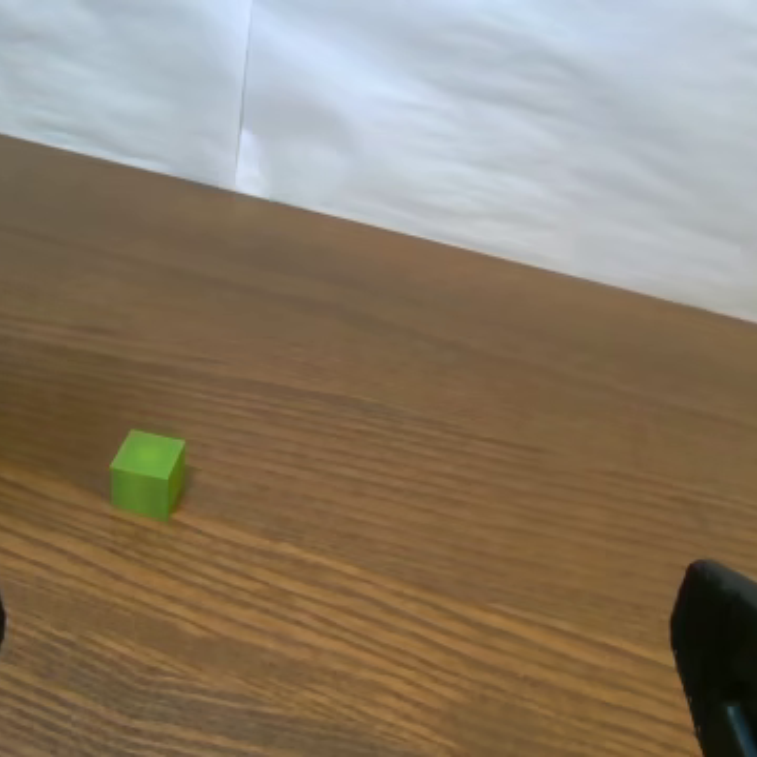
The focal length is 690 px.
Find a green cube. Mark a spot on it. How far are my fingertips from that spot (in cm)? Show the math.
Where the fingertips would meet: pixel (335, 597), depth ≈ 9.9 cm
Green cube: pixel (148, 472), depth ≈ 30.5 cm
Ahead = object depth - fingertip depth = 30.5 - 9.9 = 20.6 cm
Right of the fingertips ≈ -8.2 cm
Down from the fingertips ≈ 0.8 cm
Total distance = √(ahead² + right² + down²) = √(20.6² + (-8.2)² + 0.8²) = 22.2 cm
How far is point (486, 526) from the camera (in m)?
0.342
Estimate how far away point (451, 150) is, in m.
0.580
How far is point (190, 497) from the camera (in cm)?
32.5
